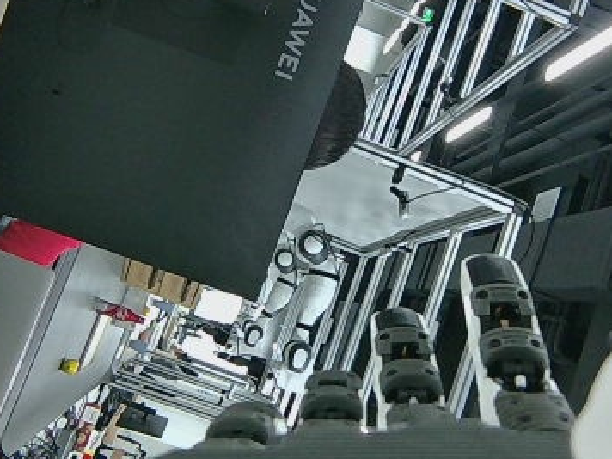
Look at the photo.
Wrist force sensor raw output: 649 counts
> Let me know how far beyond the point at (516, 274) the point at (19, 124) sits along the viewing direction. Measure in mm. Answer in JSON.
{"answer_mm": 531}
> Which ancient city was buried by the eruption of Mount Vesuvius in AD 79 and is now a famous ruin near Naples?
Pompeii
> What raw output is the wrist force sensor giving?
649 counts
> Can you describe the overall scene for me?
The view is tilted, with a large dark laptop lid filling the upper left and grey and white robotic fingers along the bottom. Behind them are a white robot arm, metal framing and bright strip lights. A pale table with a small yellow object on it is at the lower left.
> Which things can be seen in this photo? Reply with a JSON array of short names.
["laptop lid", "robot fingers", "robot arm", "metal frame", "strip lights", "table", "small yellow object", "cardboard boxes"]
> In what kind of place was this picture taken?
A robotics lab or workshop
